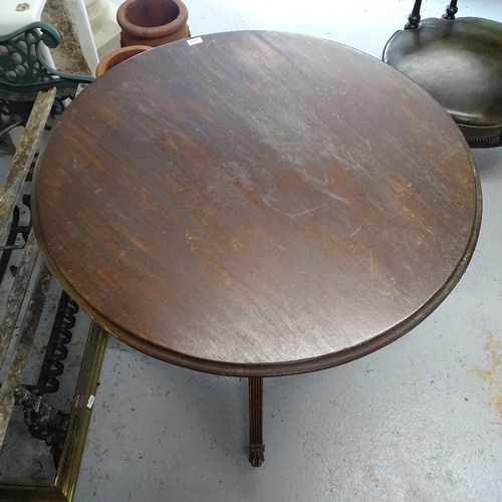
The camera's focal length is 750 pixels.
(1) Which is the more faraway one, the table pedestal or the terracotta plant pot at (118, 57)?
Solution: the terracotta plant pot
